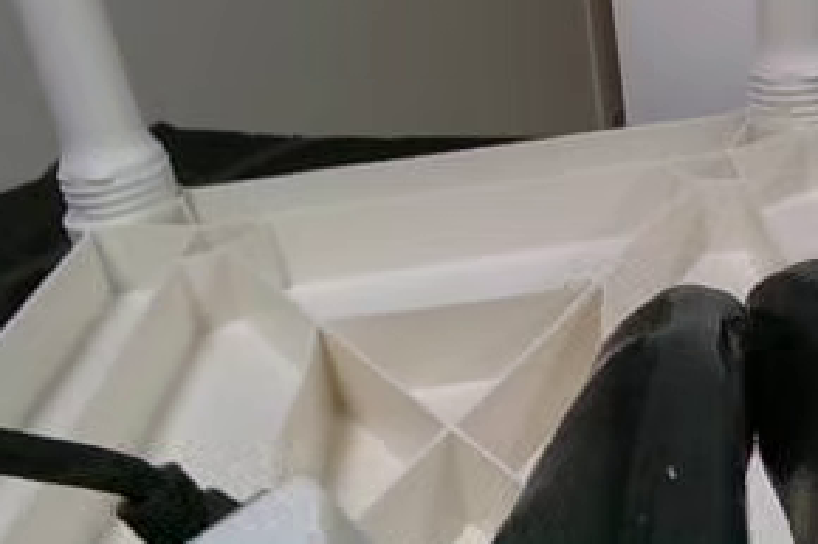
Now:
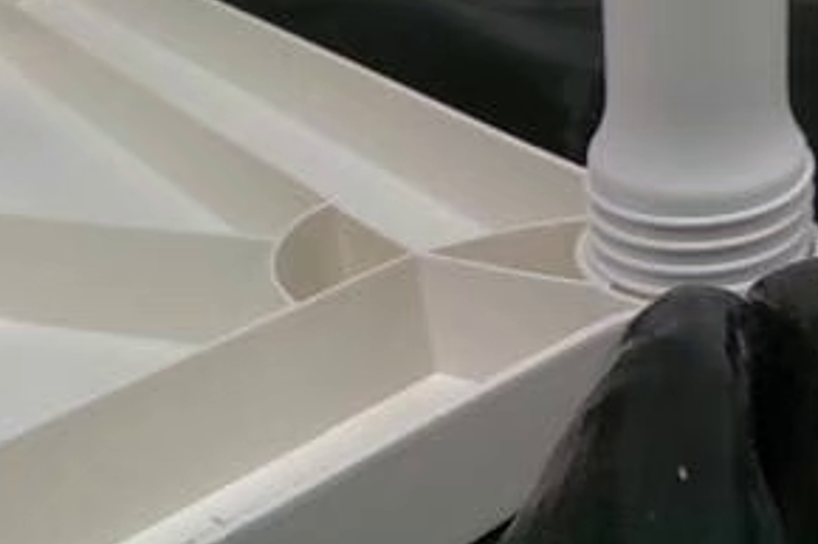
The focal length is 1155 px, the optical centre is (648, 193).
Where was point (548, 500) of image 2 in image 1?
on the gripper
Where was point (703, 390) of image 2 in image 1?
on the gripper
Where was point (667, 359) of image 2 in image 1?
on the gripper
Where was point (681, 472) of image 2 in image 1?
on the gripper
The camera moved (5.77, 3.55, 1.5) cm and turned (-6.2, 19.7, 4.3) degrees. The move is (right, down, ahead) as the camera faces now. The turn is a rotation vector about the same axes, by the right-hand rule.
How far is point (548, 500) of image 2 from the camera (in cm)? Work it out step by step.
Match in image 1: it moves with the camera, so can't triangulate
Depth: about 6.8 cm
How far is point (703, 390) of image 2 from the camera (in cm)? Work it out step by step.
Match in image 1: it moves with the camera, so can't triangulate
Depth: about 7.3 cm
